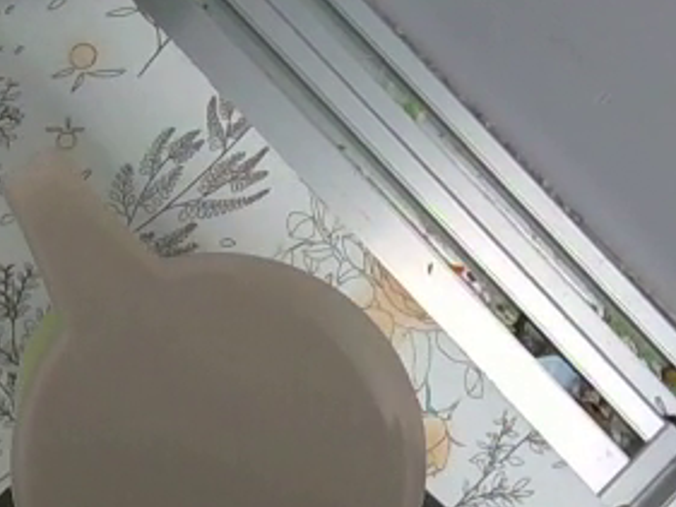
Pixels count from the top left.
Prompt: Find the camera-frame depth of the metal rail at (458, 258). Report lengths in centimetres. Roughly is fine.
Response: Approximately 33cm.

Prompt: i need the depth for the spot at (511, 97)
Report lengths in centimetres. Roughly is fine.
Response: I'd say 35cm.

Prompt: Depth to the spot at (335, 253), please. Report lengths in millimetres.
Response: It's about 301mm away.

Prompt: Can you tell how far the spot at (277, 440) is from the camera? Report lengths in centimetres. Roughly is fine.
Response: It's about 11cm away.

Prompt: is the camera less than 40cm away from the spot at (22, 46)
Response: Yes

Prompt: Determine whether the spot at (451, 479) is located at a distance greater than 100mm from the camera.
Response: Yes

